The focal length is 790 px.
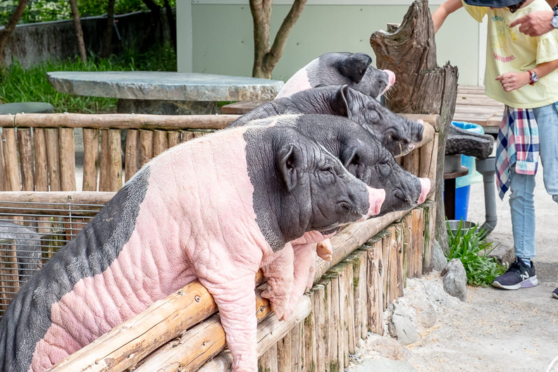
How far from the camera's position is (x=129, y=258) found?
238 cm

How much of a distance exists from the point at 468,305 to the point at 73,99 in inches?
256

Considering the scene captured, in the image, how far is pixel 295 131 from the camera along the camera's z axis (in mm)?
2433

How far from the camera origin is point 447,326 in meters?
4.31

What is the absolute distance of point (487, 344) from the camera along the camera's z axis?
407cm

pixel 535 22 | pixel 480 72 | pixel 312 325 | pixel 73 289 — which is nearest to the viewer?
pixel 73 289

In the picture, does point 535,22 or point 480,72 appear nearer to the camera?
point 535,22

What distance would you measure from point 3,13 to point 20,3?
3.18 m

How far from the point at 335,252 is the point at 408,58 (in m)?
1.73

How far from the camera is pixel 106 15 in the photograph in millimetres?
14036

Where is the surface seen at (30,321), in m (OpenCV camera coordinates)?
(-0.76, 0.41, 2.40)

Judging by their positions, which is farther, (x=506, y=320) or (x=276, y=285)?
(x=506, y=320)

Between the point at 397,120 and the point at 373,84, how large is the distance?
56 cm

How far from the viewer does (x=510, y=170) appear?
4842mm

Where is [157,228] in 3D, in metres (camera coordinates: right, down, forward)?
(-0.36, 0.13, 2.36)

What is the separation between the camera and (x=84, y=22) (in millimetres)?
13179

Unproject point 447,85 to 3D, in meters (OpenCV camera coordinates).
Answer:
(1.00, -0.60, 4.72)

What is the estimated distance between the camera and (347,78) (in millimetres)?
3443

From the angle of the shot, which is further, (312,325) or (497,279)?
(497,279)

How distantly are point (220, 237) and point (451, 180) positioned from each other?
371 centimetres

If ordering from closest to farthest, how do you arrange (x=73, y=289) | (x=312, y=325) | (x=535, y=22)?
(x=73, y=289) < (x=312, y=325) < (x=535, y=22)

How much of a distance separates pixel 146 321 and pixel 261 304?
582 millimetres

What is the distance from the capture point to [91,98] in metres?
9.97
